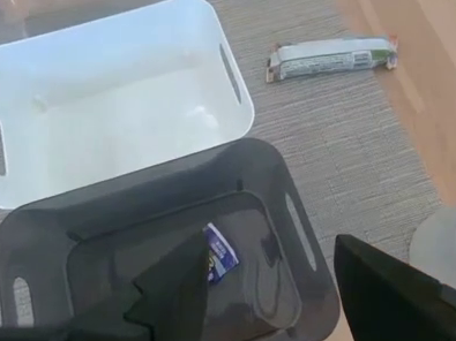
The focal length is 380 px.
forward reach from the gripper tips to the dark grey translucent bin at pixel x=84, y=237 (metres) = 0.18
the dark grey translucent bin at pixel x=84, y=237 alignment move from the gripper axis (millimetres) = 128 to the left, then 82 down
